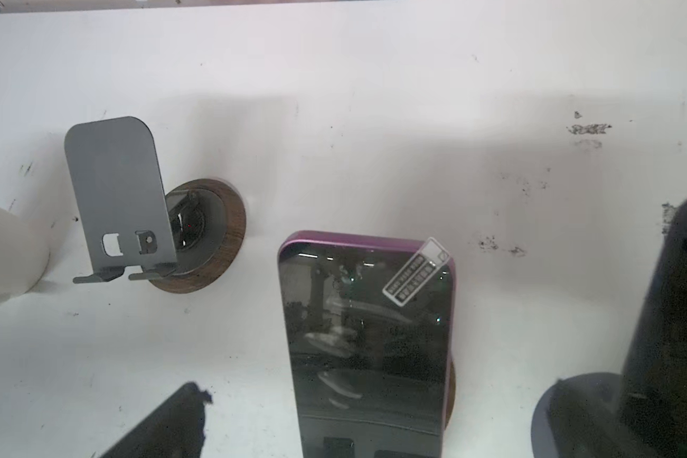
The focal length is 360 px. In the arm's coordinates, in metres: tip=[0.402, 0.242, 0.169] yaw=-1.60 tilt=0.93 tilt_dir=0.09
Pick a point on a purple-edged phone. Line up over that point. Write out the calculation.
Purple-edged phone: pixel (367, 348)
Where the gripper would land: (402, 392)
Gap right in the picture ≈ -0.013 m
Gap up in the picture ≈ 0.016 m
Picture right, in the arm's axes = (cos(yaw), sin(yaw)) = (cos(-1.60), sin(-1.60)) = (-0.029, -1.000)
Picture up, in the arm's axes = (-sin(yaw), cos(yaw)) = (1.000, -0.029)
Move = gap right × picture right + gap up × picture up = -0.013 × (-0.029, -1.000) + 0.016 × (1.000, -0.029) = (0.016, 0.013) m
Target = tip + move = (0.402, 0.242) + (0.016, 0.013) = (0.418, 0.255) m
Length of the move = √(0.016² + 0.013²) = 0.021 m
Lined up already (within 0.02 m)? 0.021 ≥ 0.02, so no
